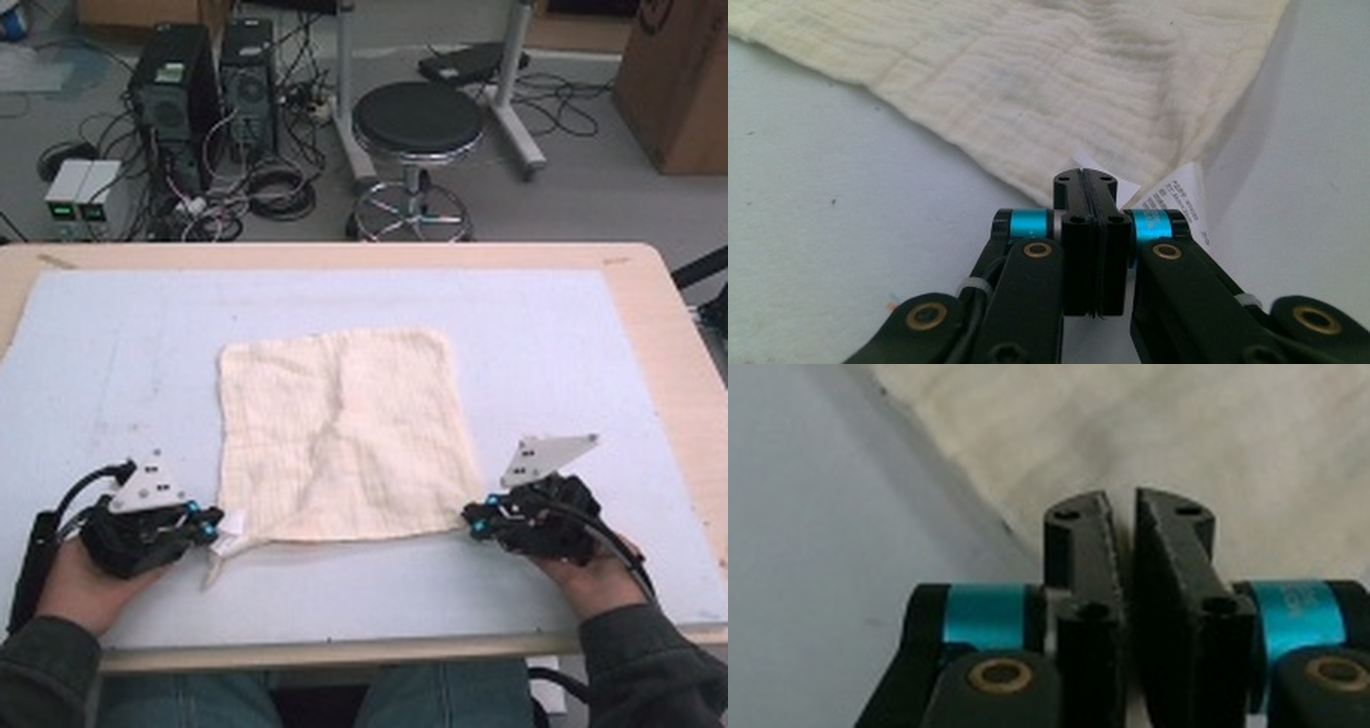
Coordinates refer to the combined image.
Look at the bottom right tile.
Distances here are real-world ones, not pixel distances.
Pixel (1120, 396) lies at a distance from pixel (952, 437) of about 3.2 centimeters.
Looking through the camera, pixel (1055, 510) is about 9.8 centimeters away.
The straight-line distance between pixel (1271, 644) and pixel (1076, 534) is 2.7 centimeters.
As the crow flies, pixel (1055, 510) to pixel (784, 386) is 7.2 centimeters.
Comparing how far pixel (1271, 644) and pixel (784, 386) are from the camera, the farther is pixel (784, 386).
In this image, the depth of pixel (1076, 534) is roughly 9.3 centimeters.
